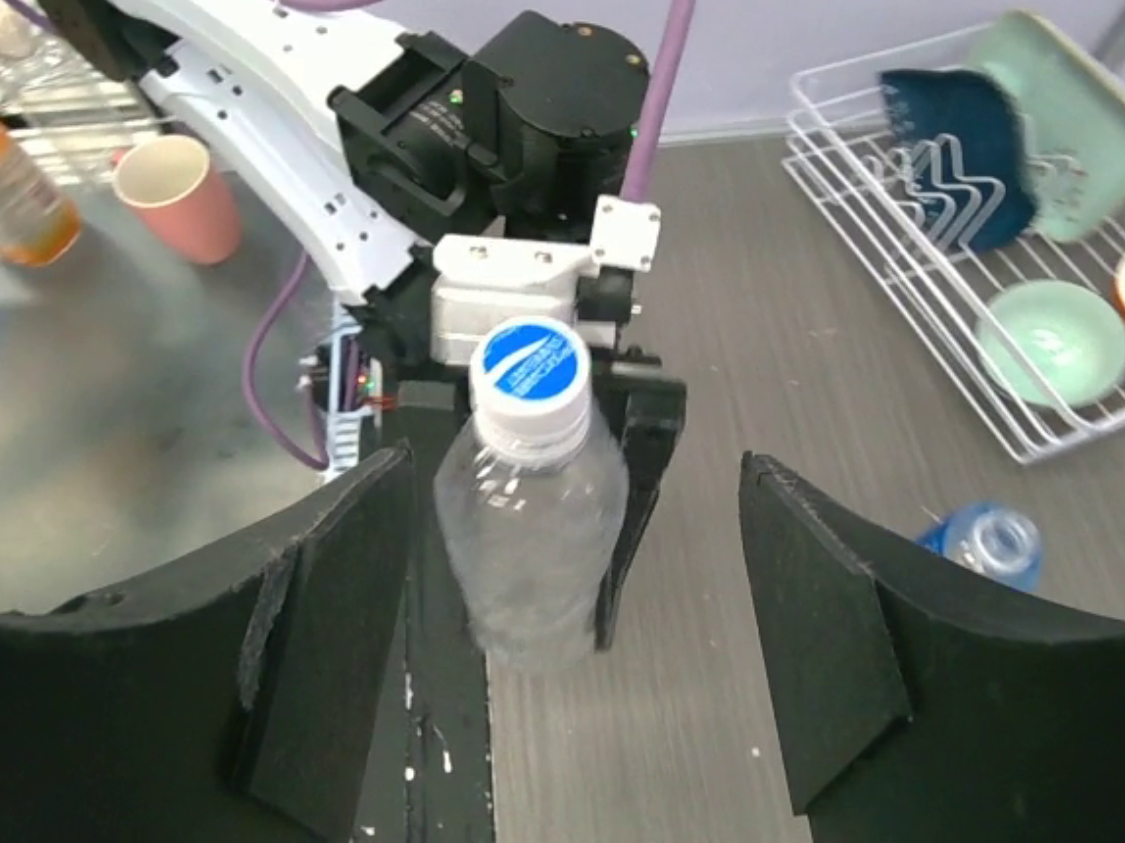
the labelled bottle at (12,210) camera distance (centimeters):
69.0
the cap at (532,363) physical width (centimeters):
2.9
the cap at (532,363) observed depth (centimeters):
19.0
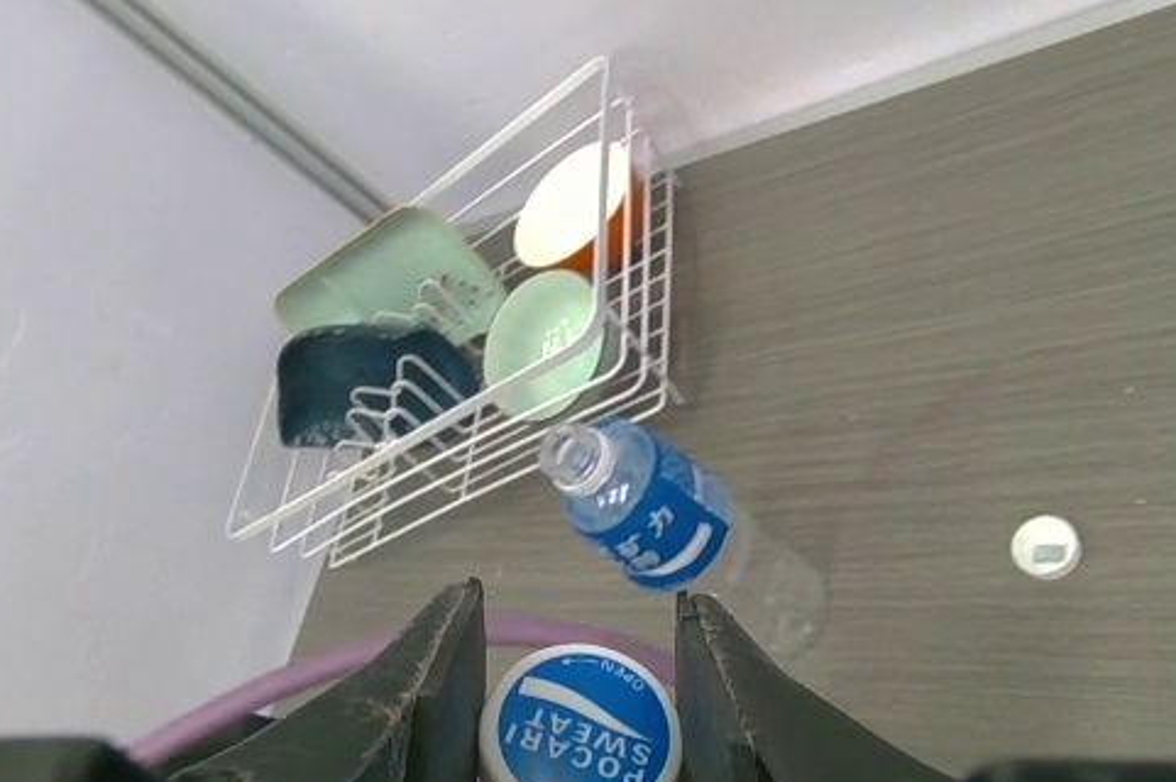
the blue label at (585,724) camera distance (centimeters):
12.9
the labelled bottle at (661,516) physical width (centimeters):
6.1
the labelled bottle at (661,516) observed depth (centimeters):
43.7
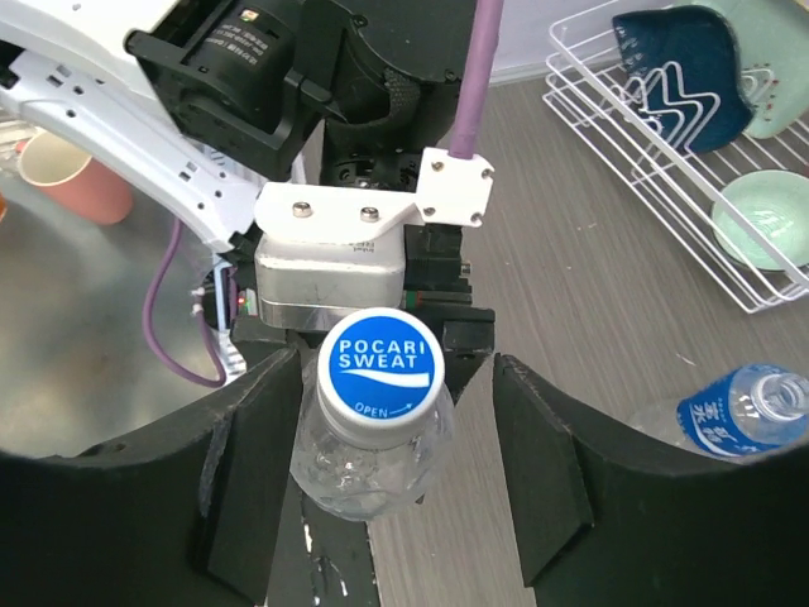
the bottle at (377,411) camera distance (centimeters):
10.3
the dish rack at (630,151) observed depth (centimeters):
63.4
